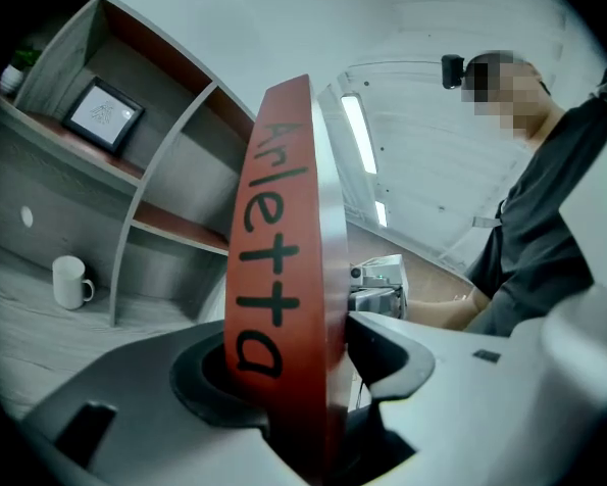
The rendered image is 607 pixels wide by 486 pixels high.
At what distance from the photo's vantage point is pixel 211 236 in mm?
386

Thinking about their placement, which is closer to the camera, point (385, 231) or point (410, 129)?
point (410, 129)

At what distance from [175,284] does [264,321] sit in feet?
1.785

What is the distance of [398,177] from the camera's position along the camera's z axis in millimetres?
2370

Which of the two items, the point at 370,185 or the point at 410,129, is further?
the point at 370,185

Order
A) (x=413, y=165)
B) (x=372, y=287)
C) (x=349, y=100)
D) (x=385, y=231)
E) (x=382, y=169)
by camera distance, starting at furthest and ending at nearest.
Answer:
(x=385, y=231)
(x=382, y=169)
(x=413, y=165)
(x=349, y=100)
(x=372, y=287)

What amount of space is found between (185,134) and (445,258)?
18.387 ft

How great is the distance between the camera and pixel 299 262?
6.2cm

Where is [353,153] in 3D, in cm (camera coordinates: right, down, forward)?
(92.5, -166.5, 253.6)

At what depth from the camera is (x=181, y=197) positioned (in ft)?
1.102

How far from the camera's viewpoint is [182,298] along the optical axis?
44.9cm

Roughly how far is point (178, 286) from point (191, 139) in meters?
0.441

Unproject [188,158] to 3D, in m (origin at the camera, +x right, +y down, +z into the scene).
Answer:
(-0.289, -0.208, 0.304)

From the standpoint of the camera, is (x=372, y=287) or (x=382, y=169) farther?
(x=382, y=169)

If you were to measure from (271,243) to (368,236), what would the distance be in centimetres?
566.6

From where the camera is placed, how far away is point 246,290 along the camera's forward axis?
65mm

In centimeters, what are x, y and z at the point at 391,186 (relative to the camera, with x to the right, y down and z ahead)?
(176.9, -114.3, 273.7)

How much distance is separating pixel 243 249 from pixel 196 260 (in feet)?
1.604

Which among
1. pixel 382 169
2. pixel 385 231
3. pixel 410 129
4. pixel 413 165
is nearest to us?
pixel 410 129

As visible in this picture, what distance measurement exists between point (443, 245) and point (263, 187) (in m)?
4.803

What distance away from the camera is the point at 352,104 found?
1.161 m

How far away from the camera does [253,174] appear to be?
7.9 centimetres

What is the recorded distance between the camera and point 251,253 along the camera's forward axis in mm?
68
